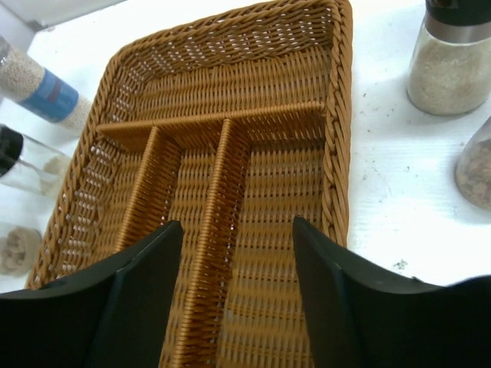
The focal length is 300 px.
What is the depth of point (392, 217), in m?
0.241
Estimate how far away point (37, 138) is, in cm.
49.9
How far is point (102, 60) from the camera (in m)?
0.506
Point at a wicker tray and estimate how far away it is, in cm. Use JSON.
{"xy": [217, 129], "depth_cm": 29.2}
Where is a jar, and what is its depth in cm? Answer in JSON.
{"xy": [34, 168], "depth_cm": 35.3}
